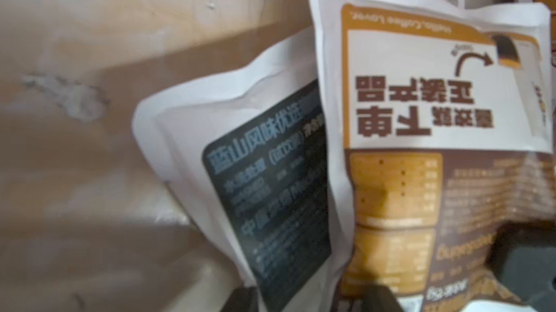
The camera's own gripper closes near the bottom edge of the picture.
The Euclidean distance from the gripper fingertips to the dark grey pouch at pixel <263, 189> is 32mm.
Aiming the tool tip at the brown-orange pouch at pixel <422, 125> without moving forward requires 32mm to the right and 41mm up.
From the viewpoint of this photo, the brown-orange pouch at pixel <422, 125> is 97mm away.
